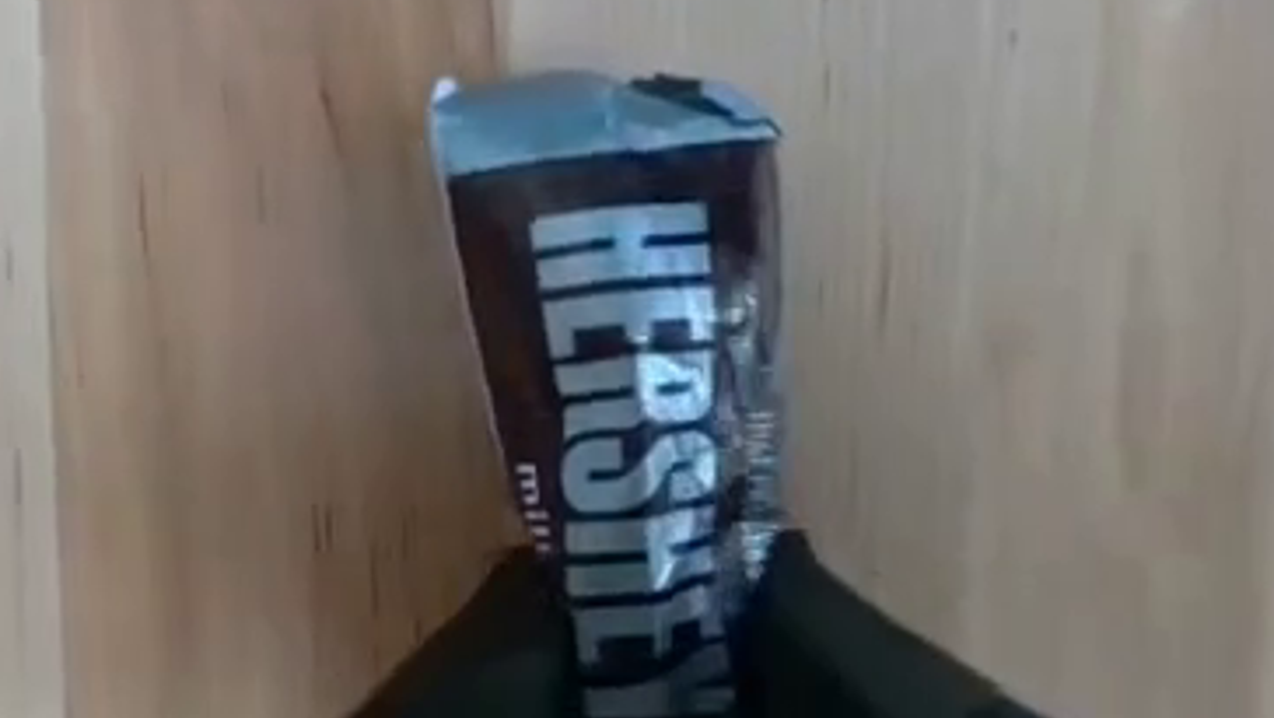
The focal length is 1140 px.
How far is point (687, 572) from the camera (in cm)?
8.0
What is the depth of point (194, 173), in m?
0.084
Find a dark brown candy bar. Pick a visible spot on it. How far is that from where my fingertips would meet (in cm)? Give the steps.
Where the fingertips would meet: at (664, 603), depth ≈ 10.9 cm
Dark brown candy bar: at (610, 176), depth ≈ 7.5 cm
Ahead = object depth − fingertip depth = 7.5 − 10.9 = -3.4 cm
Right of the fingertips ≈ -0.7 cm
Down from the fingertips ≈ -3.4 cm
Distance = √(ahead² + right² + down²) = √((-3.4)² + (-0.7)² + (-3.4)²) = 4.9 cm
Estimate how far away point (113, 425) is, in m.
0.086
